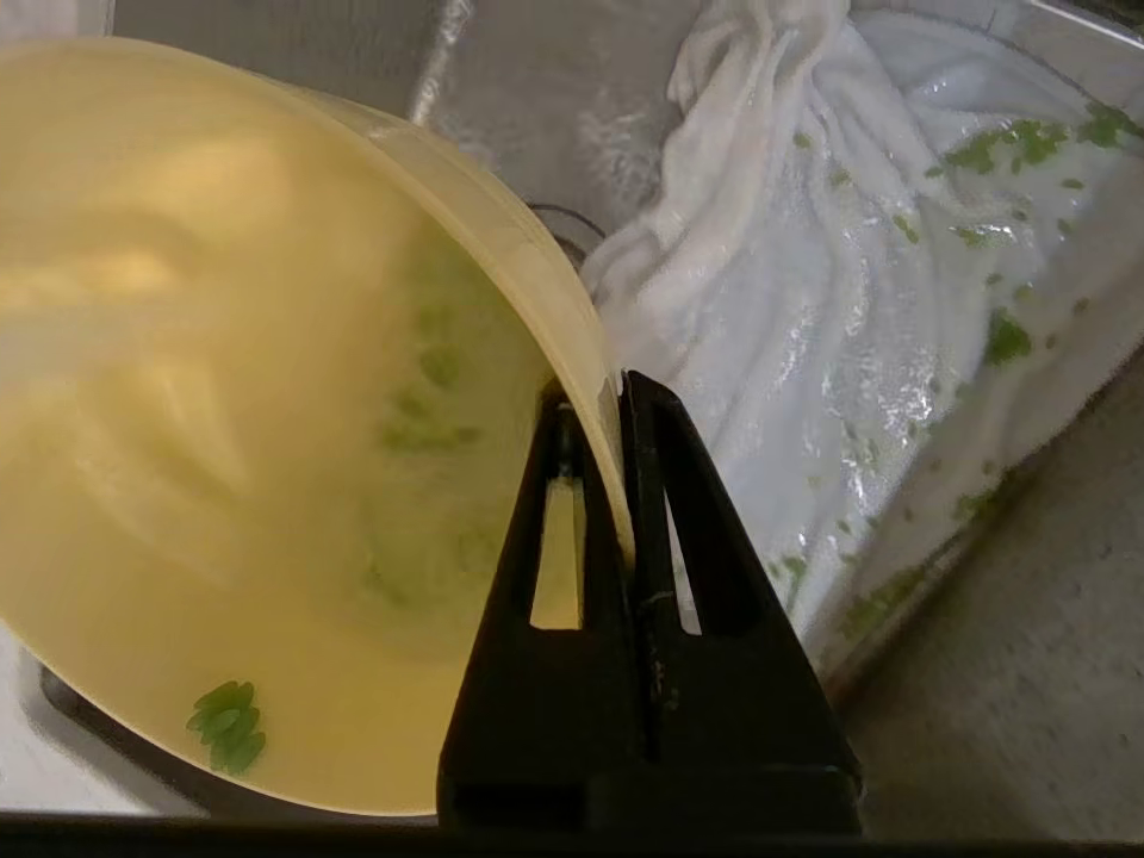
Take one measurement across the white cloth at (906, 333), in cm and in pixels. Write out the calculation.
True size ≈ 23.3 cm
Edges: (674, 133), (1037, 446)
Apparent size = √((1037 − 674)² + (446 − 133)²) = 479 px
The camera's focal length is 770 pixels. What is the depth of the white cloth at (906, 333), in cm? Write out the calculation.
Depth = focal length × true size ÷ apparent size = 770 × 23.3 ÷ 479 = 37.5 cm
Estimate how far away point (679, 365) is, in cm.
41.6
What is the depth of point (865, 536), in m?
0.412
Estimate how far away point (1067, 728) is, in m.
0.269
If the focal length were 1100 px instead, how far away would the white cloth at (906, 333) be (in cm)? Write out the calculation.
Depth = focal length × true size ÷ apparent size = 1100 × 23.3 ÷ 479 = 53.5 cm
